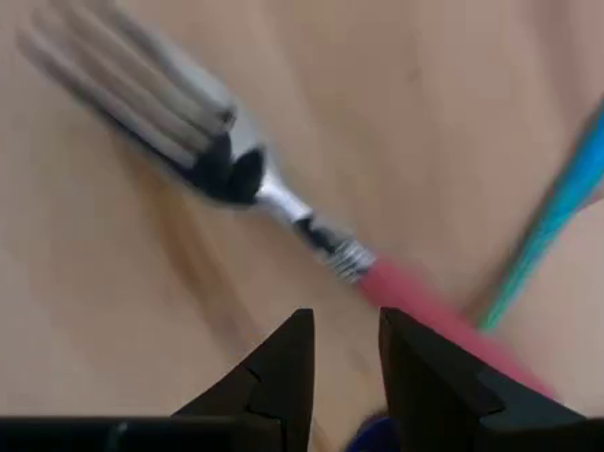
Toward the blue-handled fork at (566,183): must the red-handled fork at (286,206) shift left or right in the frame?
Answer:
Right
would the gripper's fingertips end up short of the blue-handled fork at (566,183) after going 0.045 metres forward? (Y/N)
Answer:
Y
